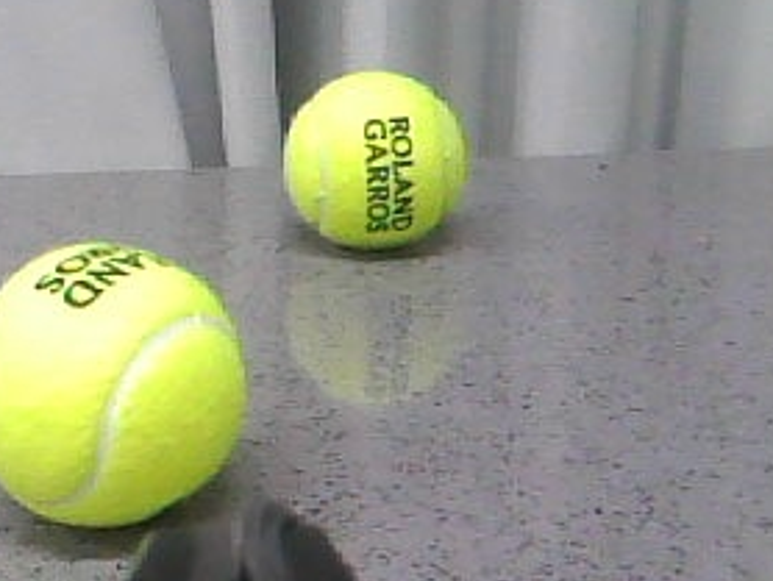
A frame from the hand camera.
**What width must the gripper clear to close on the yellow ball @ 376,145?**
6.7 cm

